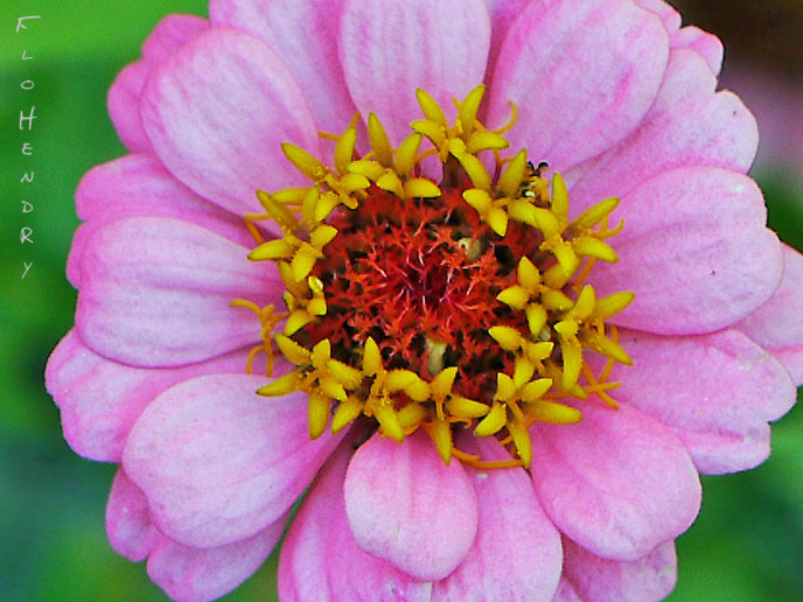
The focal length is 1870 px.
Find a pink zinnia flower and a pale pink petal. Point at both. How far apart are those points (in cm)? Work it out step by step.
Pink zinnia flower: pixel (426, 301), depth: about 14.8 cm
Pale pink petal: pixel (113, 392), depth: about 14.0 cm
Difference across the image: about 2.4 cm
Depth difference = 14.8 - 14.0 = 0.8 cm
Total distance = sqrt(difference across the image^2 + depth difference^2) = sqrt(2.4^2 + 0.8^2) = 2.5 cm
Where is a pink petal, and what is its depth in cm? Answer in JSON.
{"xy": [342, 576], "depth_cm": 13.8}
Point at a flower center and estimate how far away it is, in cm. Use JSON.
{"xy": [437, 286], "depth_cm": 14.9}
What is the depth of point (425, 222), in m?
0.150
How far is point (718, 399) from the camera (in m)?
0.139
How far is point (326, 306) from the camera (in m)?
0.145
